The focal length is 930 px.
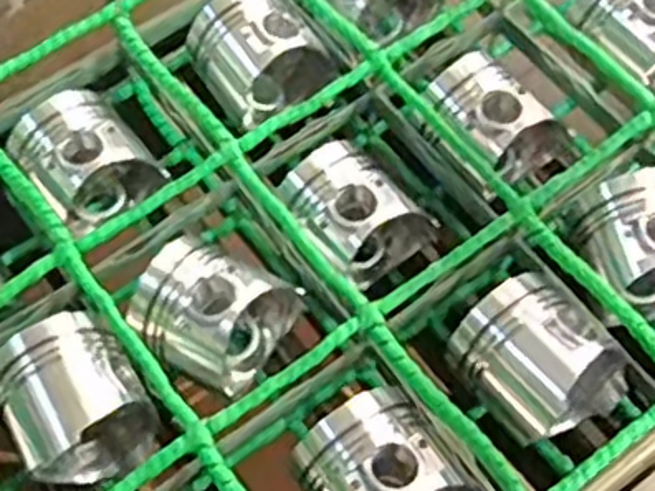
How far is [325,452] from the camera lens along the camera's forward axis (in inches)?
23.08

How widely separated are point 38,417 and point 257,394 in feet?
0.470

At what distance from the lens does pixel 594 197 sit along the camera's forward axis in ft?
2.206

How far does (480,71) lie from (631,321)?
223mm

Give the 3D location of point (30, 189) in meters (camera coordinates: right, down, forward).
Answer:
(-0.204, -0.038, 0.638)

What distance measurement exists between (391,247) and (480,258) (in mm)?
85

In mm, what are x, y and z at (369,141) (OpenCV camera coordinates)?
(34, -85, 767)

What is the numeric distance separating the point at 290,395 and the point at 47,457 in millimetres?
170

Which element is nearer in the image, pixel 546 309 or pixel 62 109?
pixel 546 309

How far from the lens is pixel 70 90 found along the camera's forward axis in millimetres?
697

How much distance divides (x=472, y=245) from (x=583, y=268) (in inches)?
2.86

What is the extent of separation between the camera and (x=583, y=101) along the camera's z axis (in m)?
0.722

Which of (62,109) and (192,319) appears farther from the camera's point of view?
(62,109)

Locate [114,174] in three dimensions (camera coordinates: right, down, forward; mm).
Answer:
(-165, -55, 725)

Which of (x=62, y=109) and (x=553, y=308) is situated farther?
(x=62, y=109)

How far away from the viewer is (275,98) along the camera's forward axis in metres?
0.762

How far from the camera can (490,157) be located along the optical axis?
26.91 inches

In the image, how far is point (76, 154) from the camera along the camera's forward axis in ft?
2.165

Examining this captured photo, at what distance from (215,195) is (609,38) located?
0.337 m

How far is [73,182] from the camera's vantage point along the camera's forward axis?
0.659m

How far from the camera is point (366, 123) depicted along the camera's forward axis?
77.1 cm
